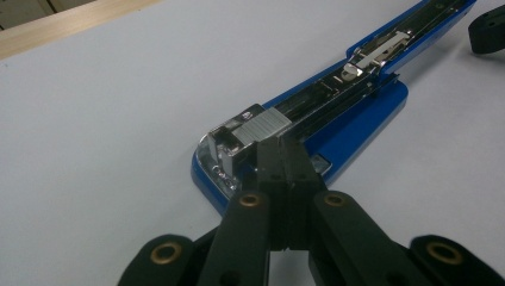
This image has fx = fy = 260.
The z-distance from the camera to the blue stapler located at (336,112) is 127 mm.
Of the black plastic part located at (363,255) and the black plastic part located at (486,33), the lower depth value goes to the black plastic part located at (363,255).
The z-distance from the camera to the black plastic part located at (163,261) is 64 mm.
